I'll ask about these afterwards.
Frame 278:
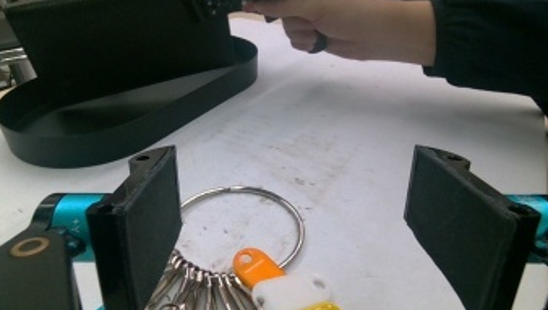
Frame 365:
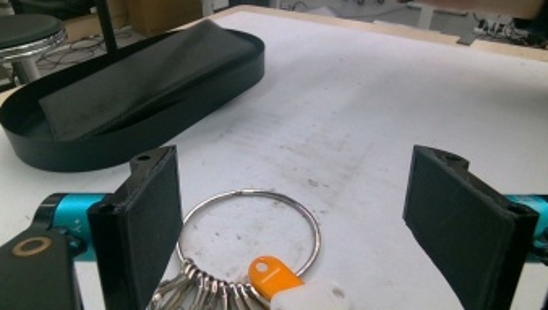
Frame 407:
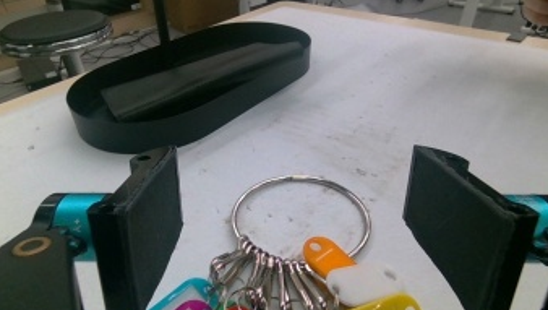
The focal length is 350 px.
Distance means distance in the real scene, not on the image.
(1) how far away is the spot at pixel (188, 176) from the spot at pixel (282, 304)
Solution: 13.4 centimeters.
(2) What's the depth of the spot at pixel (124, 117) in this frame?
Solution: 28.6 centimeters.
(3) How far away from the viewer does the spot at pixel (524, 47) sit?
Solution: 47.9 centimeters.
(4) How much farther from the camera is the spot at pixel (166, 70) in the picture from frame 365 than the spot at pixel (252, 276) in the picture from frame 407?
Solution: 15.4 centimeters.
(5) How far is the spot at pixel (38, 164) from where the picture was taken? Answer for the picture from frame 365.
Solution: 27.1 centimeters.
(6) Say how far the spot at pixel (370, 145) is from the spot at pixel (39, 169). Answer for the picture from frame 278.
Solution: 27.9 centimeters.
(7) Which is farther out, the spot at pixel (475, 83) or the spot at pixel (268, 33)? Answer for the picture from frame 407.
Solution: The spot at pixel (268, 33).
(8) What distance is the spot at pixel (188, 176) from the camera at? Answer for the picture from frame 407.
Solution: 27.0 centimeters.
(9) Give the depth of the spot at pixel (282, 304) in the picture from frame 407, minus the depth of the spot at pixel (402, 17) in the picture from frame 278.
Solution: -17.5 centimeters.
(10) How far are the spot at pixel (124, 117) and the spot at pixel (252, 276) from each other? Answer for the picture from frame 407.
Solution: 17.8 centimeters.
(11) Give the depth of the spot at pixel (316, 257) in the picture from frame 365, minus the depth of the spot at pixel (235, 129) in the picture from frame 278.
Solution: -12.5 centimeters.
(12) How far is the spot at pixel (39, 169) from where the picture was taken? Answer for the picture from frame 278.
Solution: 27.7 centimeters.
